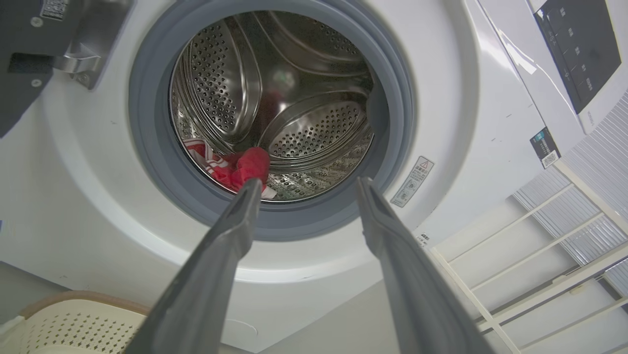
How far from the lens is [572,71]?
0.266 metres

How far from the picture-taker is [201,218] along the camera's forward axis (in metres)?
0.355

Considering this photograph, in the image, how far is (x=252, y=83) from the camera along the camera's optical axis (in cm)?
62.1

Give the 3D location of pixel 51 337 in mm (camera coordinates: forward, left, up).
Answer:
(330, 385, -244)

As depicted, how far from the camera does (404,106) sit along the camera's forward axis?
11.17 inches

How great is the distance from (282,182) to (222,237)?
2.045 ft

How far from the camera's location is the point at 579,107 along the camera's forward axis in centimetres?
28.8

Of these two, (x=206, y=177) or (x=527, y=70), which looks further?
(x=206, y=177)

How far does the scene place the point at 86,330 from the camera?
1.161 ft

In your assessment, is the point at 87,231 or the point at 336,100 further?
the point at 336,100

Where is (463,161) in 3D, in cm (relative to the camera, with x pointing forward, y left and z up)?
(31.0, -19.5, 1.3)

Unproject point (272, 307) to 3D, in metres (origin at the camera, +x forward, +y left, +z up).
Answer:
(0.452, 0.074, -0.255)

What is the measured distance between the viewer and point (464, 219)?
362mm

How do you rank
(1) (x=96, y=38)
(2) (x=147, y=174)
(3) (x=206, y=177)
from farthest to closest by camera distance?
1. (3) (x=206, y=177)
2. (2) (x=147, y=174)
3. (1) (x=96, y=38)

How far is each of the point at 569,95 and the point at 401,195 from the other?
0.777 ft

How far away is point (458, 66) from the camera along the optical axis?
0.852 ft

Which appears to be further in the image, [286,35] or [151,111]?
[286,35]

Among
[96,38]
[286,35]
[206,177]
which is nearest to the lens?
[96,38]

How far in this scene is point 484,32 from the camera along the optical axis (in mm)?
234

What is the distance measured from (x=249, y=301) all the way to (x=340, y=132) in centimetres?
49.7

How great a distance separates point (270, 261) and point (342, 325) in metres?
0.626

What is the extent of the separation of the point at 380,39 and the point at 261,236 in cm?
30.8

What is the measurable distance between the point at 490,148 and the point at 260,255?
0.369 m
